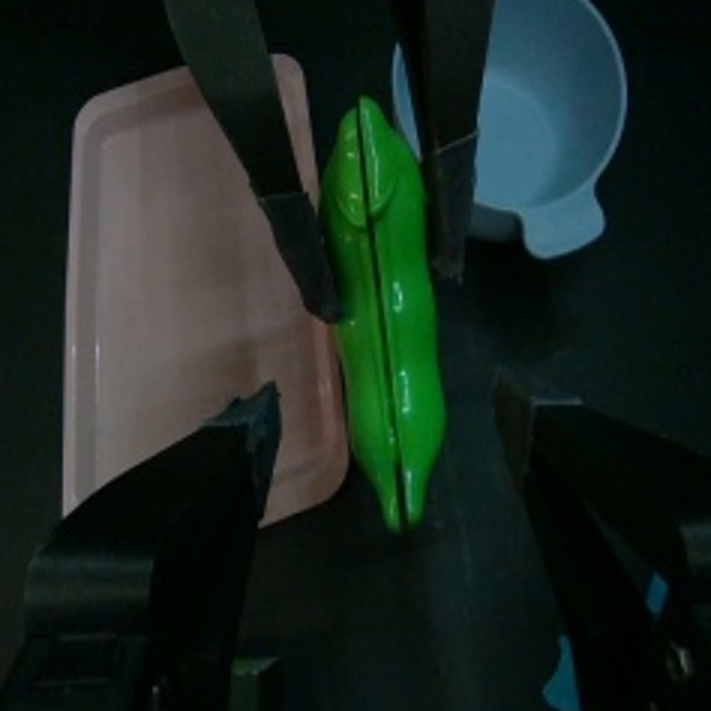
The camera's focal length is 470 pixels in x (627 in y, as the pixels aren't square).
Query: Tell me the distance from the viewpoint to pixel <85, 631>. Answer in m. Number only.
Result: 0.072
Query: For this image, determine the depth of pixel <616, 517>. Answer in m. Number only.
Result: 0.087
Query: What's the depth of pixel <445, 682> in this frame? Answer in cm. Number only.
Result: 23.0
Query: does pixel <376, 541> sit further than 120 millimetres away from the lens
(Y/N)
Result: Y
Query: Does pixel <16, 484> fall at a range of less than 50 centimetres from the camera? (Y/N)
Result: Y
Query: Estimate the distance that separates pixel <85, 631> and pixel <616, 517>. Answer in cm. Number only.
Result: 9.1
